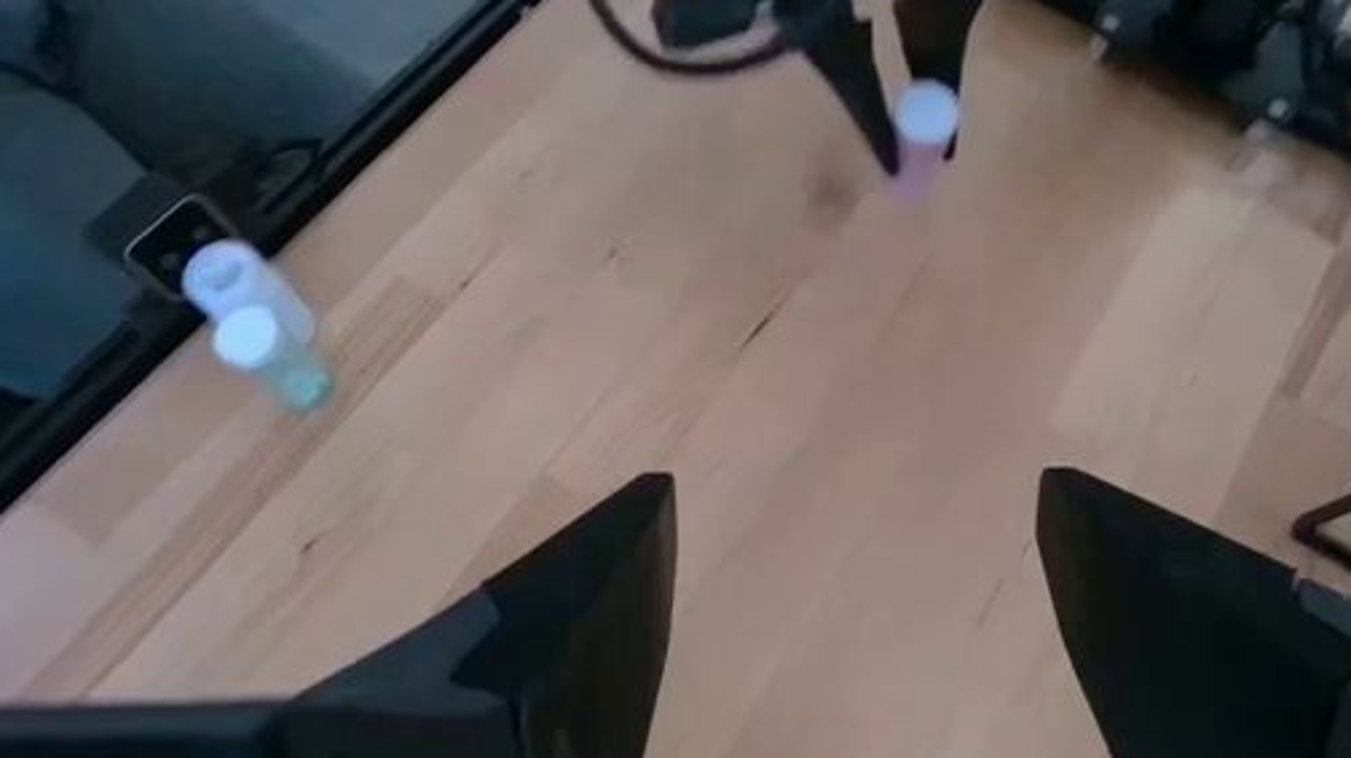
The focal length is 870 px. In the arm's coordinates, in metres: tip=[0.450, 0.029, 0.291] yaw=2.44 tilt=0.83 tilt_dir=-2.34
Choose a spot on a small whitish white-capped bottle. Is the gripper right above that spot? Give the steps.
Small whitish white-capped bottle: at (258, 349)
Going straight down, the gripper lands at: (766, 713)
Error right in the picture ≈ -0.222 m
Error up in the picture ≈ 0.137 m
Picture right, in the arm's axes = (cos(yaw), sin(yaw)) = (cos(2.44), sin(2.44)) = (-0.764, 0.645)
Picture up, in the arm's axes = (-sin(yaw), cos(yaw)) = (-0.645, -0.764)
Move = error right × picture right + error up × picture up = -0.222 × (-0.764, 0.645) + 0.137 × (-0.645, -0.764) = (0.081, -0.248) m
New position = tip + move = (0.450, 0.029) + (0.081, -0.248) = (0.531, -0.219) m
Distance to move = √(0.081² + (-0.248)²) = 0.261 m
Lined up (within 0.02 m)? 0.261 ≥ 0.02, so no
